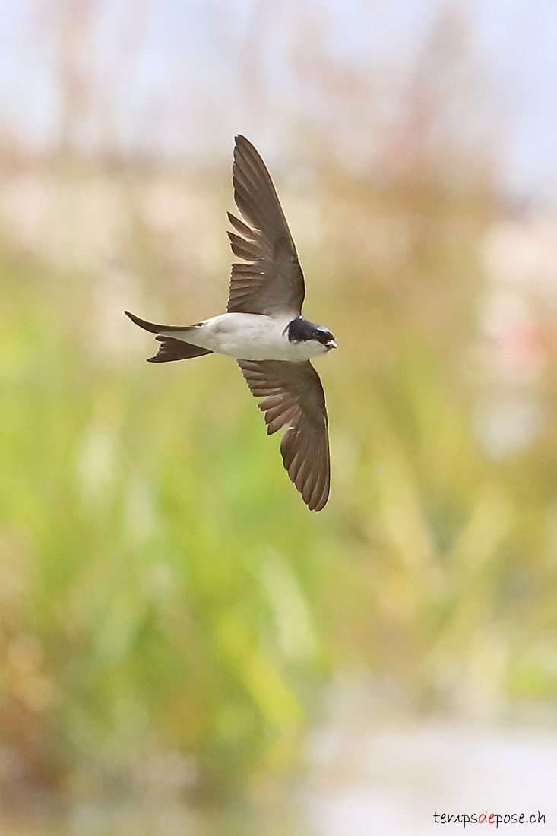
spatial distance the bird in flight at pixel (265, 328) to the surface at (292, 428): 0.13m.
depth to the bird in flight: 1.26m.
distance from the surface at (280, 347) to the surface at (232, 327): 0.04m.
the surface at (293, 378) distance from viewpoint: 1.38m.
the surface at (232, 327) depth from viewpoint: 1.25m.
